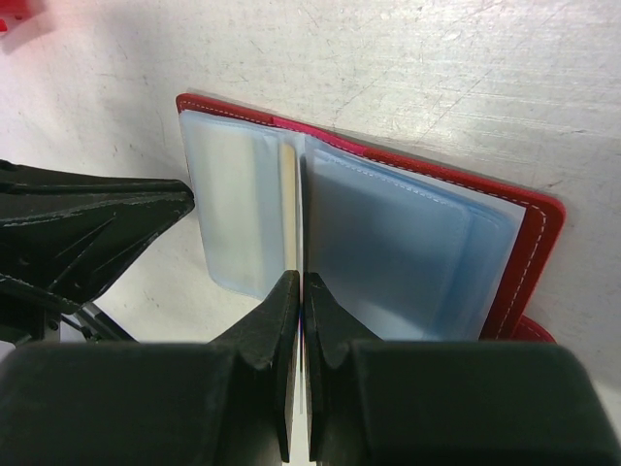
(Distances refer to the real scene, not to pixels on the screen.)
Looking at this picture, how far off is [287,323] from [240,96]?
0.328 feet

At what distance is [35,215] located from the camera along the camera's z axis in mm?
161

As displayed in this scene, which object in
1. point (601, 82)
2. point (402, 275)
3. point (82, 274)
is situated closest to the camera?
point (601, 82)

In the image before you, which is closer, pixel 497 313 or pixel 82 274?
pixel 497 313

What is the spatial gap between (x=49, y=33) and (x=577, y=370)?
309mm

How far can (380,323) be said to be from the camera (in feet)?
0.516

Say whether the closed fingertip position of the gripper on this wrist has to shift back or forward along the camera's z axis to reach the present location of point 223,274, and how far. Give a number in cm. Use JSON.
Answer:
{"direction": "forward", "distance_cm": 7.1}

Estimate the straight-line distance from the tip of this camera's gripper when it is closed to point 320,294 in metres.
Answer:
0.034

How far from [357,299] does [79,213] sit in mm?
132

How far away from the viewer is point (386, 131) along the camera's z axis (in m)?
0.120

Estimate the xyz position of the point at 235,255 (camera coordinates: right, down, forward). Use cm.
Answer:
(-3.9, 1.3, 20.5)

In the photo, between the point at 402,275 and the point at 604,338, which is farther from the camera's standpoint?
the point at 402,275

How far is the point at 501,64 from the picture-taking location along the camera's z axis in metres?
0.092

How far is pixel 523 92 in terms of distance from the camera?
91 mm

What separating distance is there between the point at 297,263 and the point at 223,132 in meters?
0.067

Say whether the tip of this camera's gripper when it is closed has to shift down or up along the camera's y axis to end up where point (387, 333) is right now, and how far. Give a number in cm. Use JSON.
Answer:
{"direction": "down", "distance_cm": 2.3}

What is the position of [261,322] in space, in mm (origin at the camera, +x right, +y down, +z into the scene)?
(-11, 22, 92)

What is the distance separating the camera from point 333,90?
12.5cm

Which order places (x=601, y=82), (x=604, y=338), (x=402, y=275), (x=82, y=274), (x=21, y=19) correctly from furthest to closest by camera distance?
(x=21, y=19)
(x=82, y=274)
(x=402, y=275)
(x=604, y=338)
(x=601, y=82)

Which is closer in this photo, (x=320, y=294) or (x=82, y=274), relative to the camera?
(x=320, y=294)

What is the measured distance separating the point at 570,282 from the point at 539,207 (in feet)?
0.081

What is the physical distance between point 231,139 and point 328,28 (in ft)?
0.210

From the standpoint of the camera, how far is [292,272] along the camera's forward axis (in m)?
0.146

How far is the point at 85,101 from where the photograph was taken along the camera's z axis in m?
0.249

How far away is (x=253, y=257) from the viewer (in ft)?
0.646

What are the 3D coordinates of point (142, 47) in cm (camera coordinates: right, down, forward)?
(-8.0, -8.9, 18.1)

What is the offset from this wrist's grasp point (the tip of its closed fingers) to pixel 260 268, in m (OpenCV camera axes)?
(-0.022, 0.000, 0.049)
